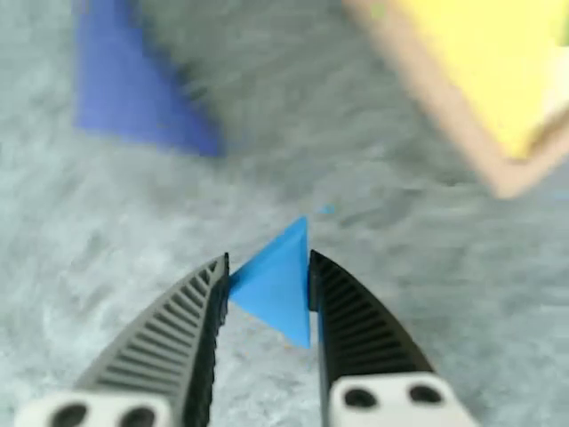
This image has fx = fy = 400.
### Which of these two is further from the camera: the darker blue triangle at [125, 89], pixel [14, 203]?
pixel [14, 203]

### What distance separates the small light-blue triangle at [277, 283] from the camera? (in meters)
0.123

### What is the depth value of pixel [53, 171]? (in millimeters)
144

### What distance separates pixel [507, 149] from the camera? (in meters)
0.139

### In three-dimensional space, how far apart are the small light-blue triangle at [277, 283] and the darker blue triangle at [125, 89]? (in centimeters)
7.6

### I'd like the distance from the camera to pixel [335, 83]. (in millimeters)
134

